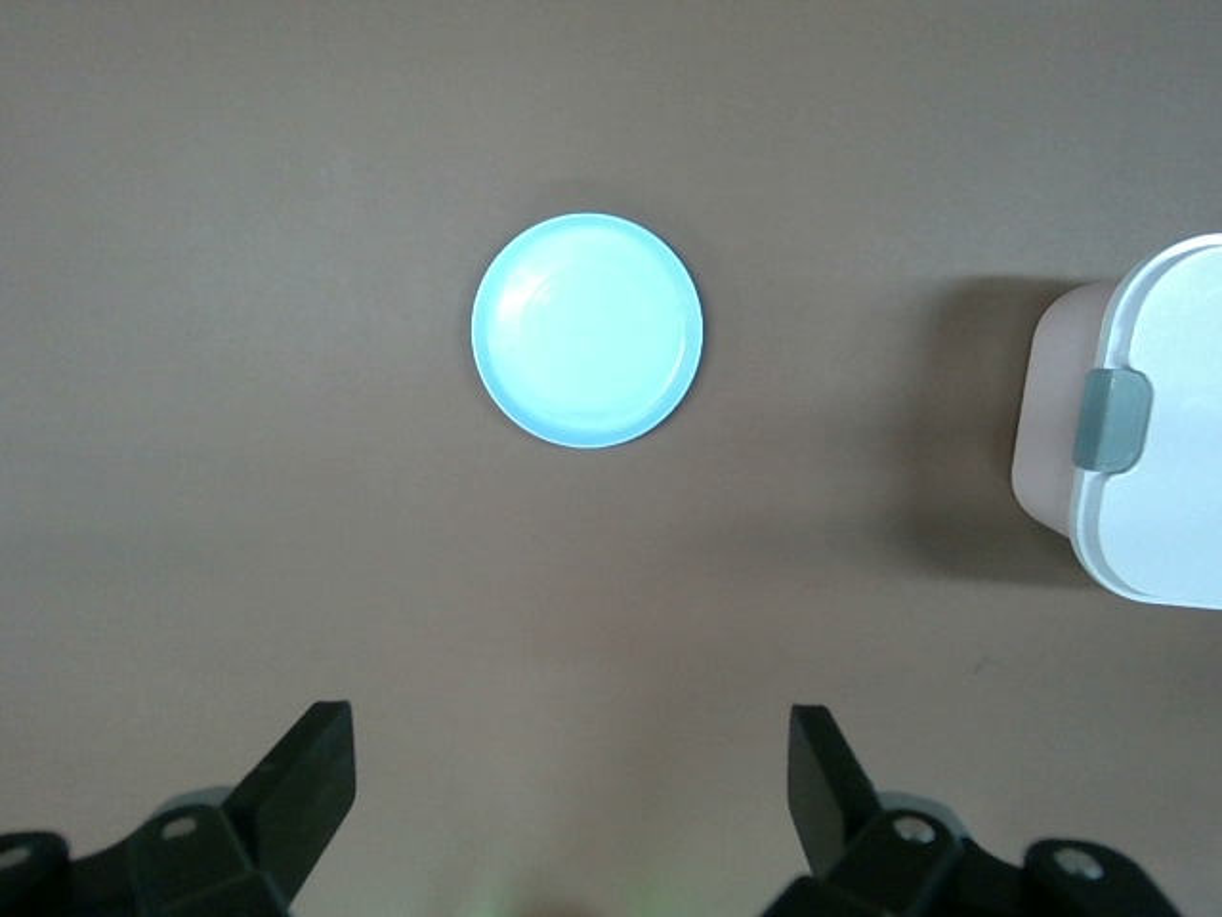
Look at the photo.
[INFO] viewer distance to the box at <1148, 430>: 0.464 m
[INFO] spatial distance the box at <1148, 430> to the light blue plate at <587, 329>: 0.398 m
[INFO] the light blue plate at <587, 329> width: 0.187 m
